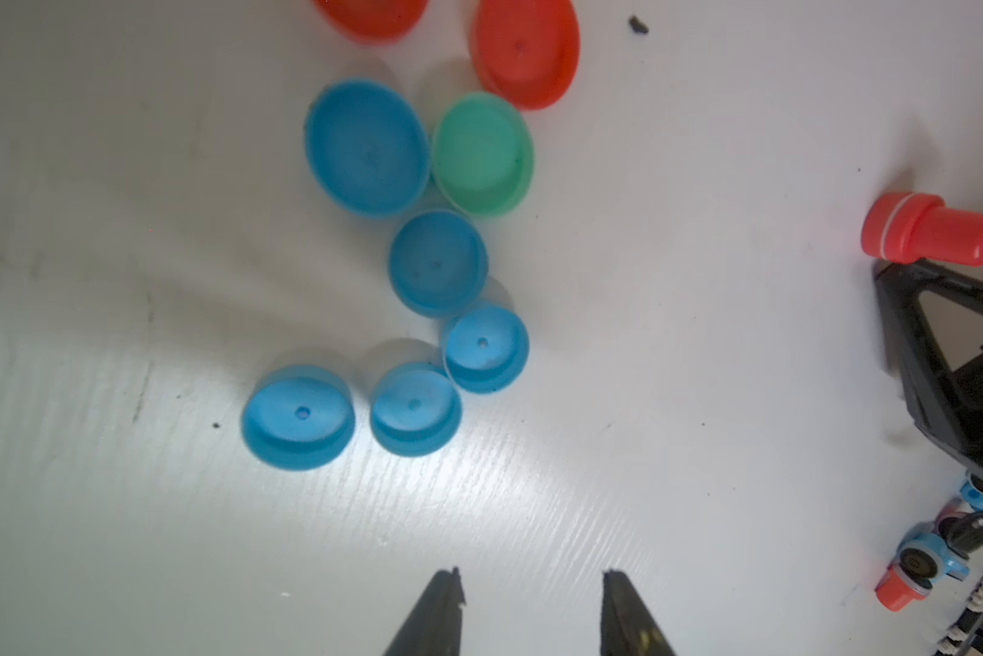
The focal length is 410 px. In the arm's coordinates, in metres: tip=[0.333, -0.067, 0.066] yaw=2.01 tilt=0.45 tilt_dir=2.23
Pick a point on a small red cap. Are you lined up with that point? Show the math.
Small red cap: pixel (898, 589)
Going straight down, the gripper lands at: (466, 466)
Error right in the picture ≈ 0.346 m
Error up in the picture ≈ -0.202 m
Picture right, in the arm's axes = (cos(yaw), sin(yaw)) = (cos(2.01), sin(2.01)) = (-0.425, 0.905)
Picture up, in the arm's axes = (-sin(yaw), cos(yaw)) = (-0.905, -0.425)
Move = error right * picture right + error up * picture up = 0.346 * (-0.425, 0.905) + (-0.202) * (-0.905, -0.425) = (0.036, 0.399) m
New position = tip + move = (0.333, -0.067) + (0.036, 0.399) = (0.369, 0.332) m
Length of the move = sqrt(0.036^2 + 0.399^2) = 0.401 m
Lined up (within 0.02 m)? 0.401 >= 0.02, so no
